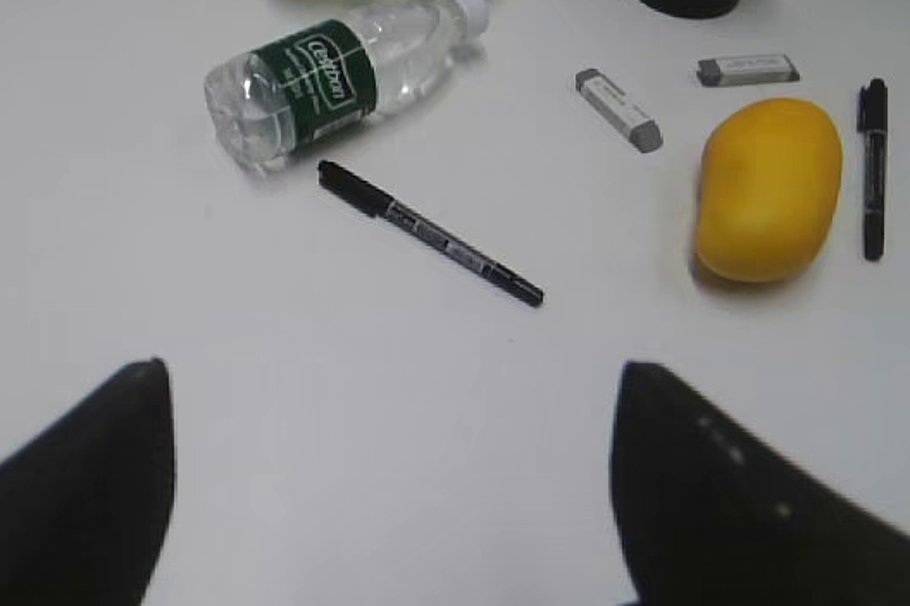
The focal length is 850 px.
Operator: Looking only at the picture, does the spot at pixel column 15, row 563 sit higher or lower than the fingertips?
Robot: The spot at pixel column 15, row 563 is lower in the picture.
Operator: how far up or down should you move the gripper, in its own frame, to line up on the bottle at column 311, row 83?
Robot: The TCP, moving up or down in the gripper's own frame to center on the bottle at column 311, row 83, needs to go 32 mm down.
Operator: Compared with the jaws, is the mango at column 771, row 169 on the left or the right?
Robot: To bring the tool in line with the mango at column 771, row 169, nudge it right.
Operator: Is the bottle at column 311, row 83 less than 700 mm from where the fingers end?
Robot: yes
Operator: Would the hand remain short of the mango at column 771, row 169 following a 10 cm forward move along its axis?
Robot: yes
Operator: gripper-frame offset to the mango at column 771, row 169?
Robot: In the end effector's own frame, reaching the mango at column 771, row 169 takes a move of 186 mm right, 61 mm down and 283 mm forward.
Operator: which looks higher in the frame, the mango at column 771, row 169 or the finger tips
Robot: The mango at column 771, row 169 is higher in the frame.
